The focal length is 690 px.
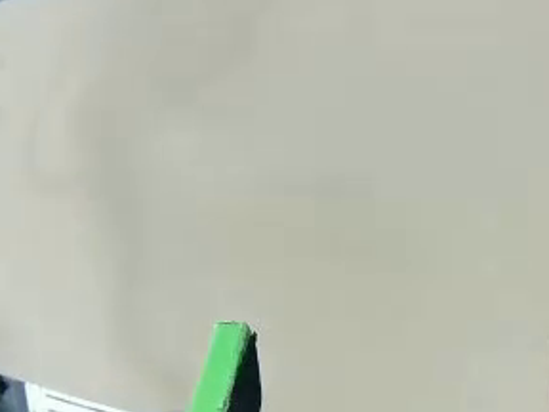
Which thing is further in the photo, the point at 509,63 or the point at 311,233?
the point at 311,233

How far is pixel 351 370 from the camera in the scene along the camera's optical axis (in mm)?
727

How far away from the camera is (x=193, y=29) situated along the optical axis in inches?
32.15

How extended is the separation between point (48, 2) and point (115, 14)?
6.04 inches

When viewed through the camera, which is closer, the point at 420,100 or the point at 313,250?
the point at 420,100

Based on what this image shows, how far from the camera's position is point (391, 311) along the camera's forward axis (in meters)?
0.697

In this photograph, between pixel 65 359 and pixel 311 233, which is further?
pixel 65 359

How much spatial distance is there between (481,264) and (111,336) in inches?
20.63

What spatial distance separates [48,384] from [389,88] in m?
0.696

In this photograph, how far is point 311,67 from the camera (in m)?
0.732

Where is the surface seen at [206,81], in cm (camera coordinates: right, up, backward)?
(-8.2, 14.7, -80.9)

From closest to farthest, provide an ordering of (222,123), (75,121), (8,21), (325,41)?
(325,41) → (222,123) → (75,121) → (8,21)

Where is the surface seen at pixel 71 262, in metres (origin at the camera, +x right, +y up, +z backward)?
(-0.292, -0.081, -0.959)

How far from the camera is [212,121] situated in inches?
31.73

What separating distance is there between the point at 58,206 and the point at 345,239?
0.462 metres

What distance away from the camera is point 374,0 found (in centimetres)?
68.7

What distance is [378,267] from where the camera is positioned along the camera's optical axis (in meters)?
0.702

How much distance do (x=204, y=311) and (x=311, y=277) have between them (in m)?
0.159

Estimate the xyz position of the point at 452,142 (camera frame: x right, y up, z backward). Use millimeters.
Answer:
(172, 62, -651)

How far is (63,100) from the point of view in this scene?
951 millimetres

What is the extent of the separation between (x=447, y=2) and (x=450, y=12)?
0.037 feet

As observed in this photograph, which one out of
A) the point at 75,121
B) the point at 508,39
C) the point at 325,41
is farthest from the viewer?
the point at 75,121

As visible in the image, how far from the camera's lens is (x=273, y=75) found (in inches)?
29.84
